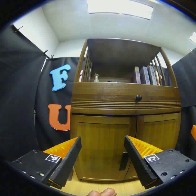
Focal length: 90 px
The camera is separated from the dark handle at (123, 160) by 27 cm.
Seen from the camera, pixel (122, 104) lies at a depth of 33 cm.
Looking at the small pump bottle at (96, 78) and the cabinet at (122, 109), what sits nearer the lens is the cabinet.
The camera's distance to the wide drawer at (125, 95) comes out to 34 cm.
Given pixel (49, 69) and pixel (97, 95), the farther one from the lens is pixel (49, 69).
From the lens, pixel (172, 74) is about 37 cm away.
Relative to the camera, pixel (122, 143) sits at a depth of 30 cm.
